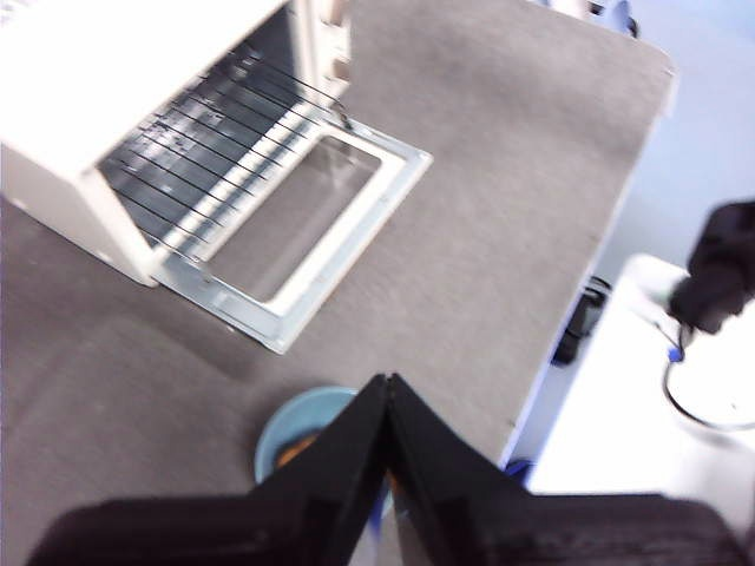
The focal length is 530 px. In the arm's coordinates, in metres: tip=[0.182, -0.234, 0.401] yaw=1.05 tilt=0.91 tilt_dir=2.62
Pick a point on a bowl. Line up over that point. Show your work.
Bowl: at (301, 432)
Spot straight below the gripper: (389, 561)
Error right in the picture ≈ -0.079 m
Error up in the picture ≈ 0.101 m
Picture right, in the arm's axes = (cos(yaw), sin(yaw)) = (cos(1.05), sin(1.05)) = (0.498, 0.867)
Picture up, in the arm's axes = (-sin(yaw), cos(yaw)) = (-0.867, 0.498)
Move = error right × picture right + error up × picture up = -0.079 × (0.498, 0.867) + 0.101 × (-0.867, 0.498) = (-0.127, -0.018) m
New position = tip + move = (0.182, -0.234) + (-0.127, -0.018) = (0.055, -0.252) m
Length of the move = √((-0.127)² + (-0.018)²) = 0.128 m
Lined up before the move (within 0.02 m)? 0.128 ≥ 0.02, so no
